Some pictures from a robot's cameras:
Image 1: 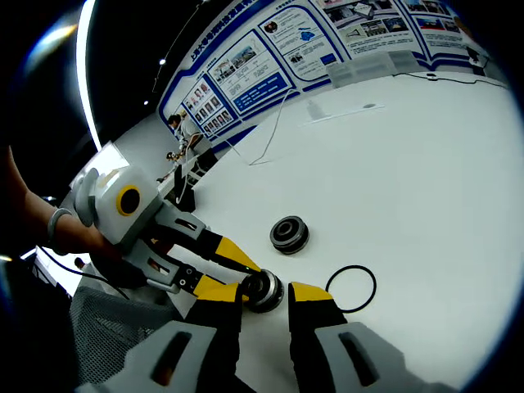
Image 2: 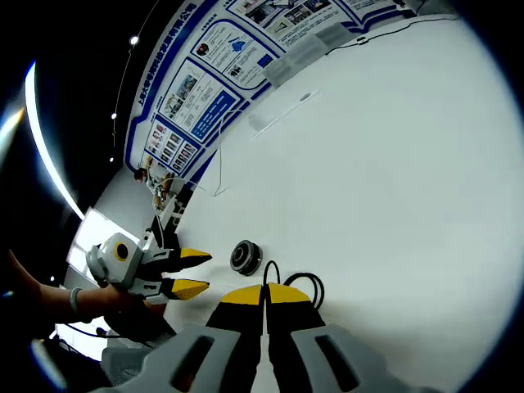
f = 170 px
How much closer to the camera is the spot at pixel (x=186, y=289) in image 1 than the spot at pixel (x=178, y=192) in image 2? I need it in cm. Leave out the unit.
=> 219.2
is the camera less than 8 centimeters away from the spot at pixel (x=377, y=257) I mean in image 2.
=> Nope
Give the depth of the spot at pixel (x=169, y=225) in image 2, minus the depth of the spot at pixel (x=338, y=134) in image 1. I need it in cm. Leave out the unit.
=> 165.9
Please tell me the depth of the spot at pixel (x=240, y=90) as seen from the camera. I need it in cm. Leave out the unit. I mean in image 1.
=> 227.7
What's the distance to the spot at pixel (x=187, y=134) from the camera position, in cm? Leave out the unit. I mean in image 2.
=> 259.5
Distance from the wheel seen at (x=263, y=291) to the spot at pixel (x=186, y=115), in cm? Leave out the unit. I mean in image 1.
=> 410.6
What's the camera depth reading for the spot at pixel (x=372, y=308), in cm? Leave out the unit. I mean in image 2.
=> 8.5
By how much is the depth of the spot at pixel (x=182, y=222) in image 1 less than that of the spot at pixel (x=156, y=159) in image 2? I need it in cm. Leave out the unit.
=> 303.4
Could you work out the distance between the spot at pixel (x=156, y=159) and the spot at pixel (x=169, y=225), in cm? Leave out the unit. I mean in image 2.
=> 207.6
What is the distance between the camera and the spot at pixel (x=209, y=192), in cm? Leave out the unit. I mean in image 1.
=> 51.6
